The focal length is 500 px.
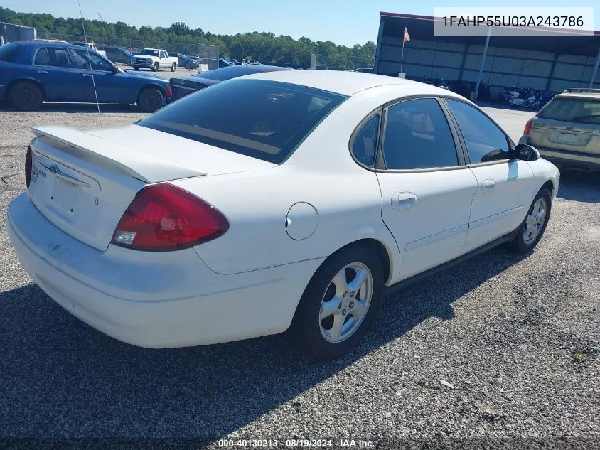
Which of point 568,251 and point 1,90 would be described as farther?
point 1,90

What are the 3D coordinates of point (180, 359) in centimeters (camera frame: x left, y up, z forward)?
(67, -76, 283)

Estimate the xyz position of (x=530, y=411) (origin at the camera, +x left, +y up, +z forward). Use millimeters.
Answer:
(-1227, -995, 2661)

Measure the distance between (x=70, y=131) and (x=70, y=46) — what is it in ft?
33.7

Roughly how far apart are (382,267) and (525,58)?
126 feet

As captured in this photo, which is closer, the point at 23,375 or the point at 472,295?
the point at 23,375

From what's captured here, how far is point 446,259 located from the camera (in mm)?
3634

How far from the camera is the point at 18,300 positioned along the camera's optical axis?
10.7 feet

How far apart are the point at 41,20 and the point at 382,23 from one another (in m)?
57.3

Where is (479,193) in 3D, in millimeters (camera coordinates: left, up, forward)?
(-1332, 237, 3710)

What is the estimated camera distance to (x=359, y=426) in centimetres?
244

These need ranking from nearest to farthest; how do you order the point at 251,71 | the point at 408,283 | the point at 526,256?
the point at 408,283
the point at 526,256
the point at 251,71

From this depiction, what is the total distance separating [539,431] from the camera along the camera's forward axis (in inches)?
99.4

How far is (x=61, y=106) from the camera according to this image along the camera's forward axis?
41.8 feet

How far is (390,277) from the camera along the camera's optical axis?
314 cm

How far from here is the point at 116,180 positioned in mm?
2247

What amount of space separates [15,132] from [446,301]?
810cm

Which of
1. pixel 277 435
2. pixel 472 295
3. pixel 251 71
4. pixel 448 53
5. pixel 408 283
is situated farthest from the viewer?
pixel 448 53

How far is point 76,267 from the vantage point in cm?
229

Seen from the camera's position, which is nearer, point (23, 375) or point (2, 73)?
point (23, 375)

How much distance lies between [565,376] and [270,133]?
7.47 feet

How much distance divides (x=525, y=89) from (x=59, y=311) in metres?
36.3

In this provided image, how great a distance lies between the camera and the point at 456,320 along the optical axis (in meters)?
3.56
